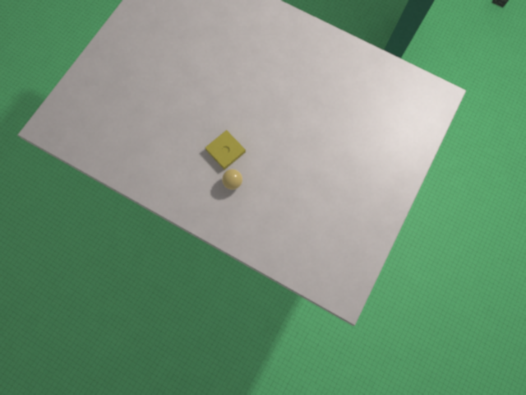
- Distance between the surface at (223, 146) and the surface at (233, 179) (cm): 10.9
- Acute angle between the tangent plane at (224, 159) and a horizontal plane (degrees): 1
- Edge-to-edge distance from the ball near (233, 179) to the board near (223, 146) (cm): 1.5
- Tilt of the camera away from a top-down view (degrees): 16
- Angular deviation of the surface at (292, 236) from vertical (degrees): 90
